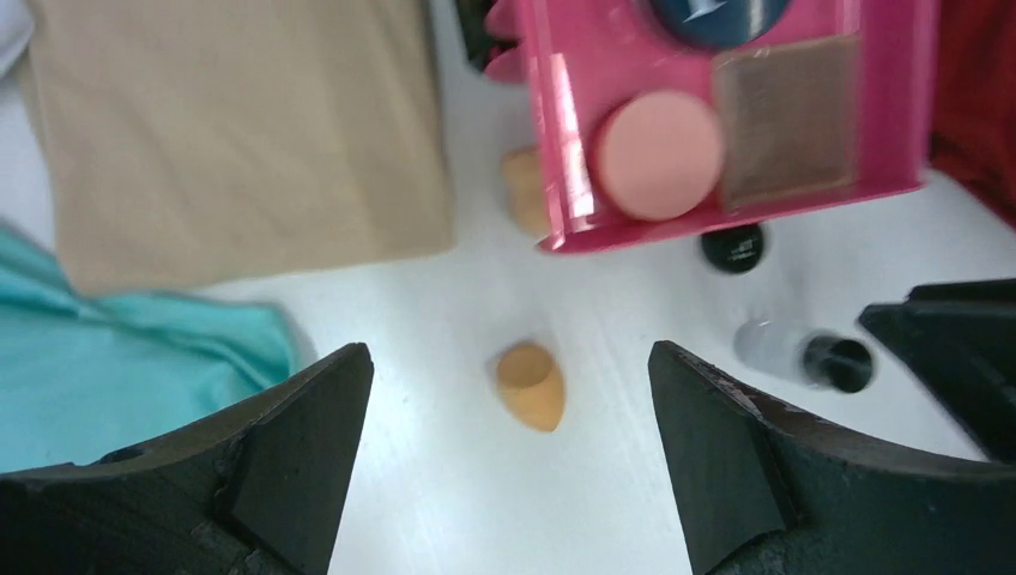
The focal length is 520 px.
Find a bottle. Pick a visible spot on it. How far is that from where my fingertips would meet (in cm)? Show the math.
Where the fingertips would meet: at (509, 354), depth ≈ 14.9 cm
Bottle: at (794, 352), depth ≈ 29.1 cm
Forward = object depth - fingertip depth = 29.1 - 14.9 = 14.2 cm
Right of the fingertips ≈ 15.9 cm
Down from the fingertips ≈ 1.7 cm
Total distance = sqrt(forward^2 + right^2 + down^2) = sqrt(14.2^2 + 15.9^2 + 1.7^2) = 21.4 cm
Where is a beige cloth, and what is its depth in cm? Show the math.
Position in the image: (237, 126)
Opposite edges: (43, 148), (439, 124)
Apparent span = sqrt((439 - 43)^2 + (148 - 124)^2) = 397 px
True span ≈ 22.4 cm
Distance = focal length * true span / apparent span = 520 * 22.4 / 397 = 29.3 cm
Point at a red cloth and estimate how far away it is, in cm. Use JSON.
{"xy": [975, 90], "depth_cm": 35.1}
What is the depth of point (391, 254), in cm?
32.5
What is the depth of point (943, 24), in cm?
35.1
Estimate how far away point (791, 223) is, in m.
0.359
